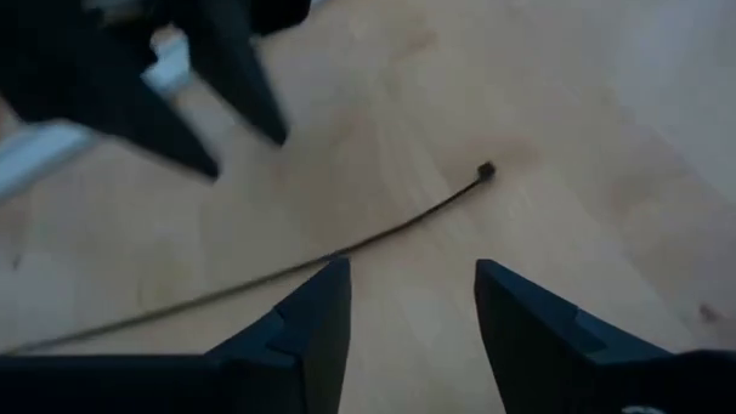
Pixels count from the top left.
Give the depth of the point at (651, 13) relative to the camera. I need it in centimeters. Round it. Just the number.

20

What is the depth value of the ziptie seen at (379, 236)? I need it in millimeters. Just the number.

189

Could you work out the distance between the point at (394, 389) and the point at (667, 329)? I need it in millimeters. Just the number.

102

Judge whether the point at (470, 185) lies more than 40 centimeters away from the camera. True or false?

false

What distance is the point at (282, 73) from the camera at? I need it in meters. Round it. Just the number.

0.26

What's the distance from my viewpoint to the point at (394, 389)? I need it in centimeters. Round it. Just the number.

16

